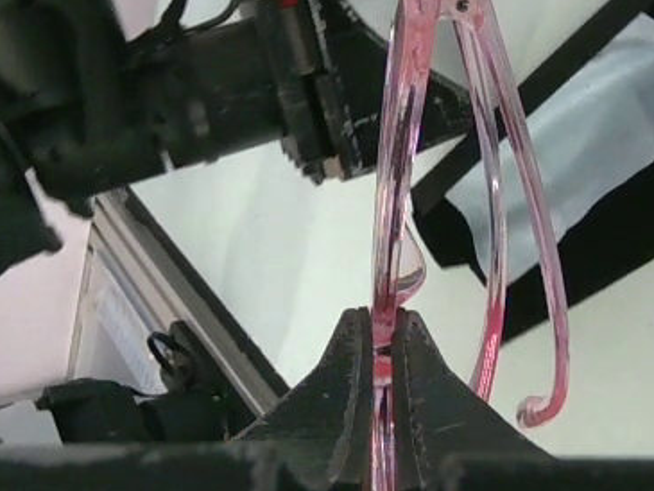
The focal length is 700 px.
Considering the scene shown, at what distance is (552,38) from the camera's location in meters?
0.337

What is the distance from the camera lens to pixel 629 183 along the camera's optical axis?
30.6 cm

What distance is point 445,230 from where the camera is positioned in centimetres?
38.3

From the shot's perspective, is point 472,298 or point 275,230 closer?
point 472,298

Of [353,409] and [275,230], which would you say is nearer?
[353,409]

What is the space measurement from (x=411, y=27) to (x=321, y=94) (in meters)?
0.194

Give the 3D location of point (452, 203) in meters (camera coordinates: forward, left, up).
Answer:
(0.375, -0.068, 0.023)

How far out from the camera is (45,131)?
29.7 centimetres

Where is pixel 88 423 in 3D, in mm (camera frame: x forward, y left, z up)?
(510, 167, -126)

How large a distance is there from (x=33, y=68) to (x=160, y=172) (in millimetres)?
72

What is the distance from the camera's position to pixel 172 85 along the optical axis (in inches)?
12.07

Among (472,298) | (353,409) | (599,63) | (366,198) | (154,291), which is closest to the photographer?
(353,409)

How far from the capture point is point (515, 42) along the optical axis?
355 millimetres

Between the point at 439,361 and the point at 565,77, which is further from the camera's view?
the point at 565,77

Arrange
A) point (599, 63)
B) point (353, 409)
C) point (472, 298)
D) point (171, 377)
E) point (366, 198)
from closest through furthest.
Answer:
point (353, 409)
point (599, 63)
point (472, 298)
point (366, 198)
point (171, 377)

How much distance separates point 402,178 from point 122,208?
2.168ft

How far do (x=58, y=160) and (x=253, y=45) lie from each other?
9.6cm

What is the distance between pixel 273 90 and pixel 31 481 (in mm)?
291

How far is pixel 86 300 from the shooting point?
836mm

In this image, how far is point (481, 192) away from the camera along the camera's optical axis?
1.189ft

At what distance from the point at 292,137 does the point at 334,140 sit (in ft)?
0.067

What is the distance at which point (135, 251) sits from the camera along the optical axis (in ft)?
2.388

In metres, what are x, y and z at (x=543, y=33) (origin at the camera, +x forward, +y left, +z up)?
(0.341, -0.108, 0.106)
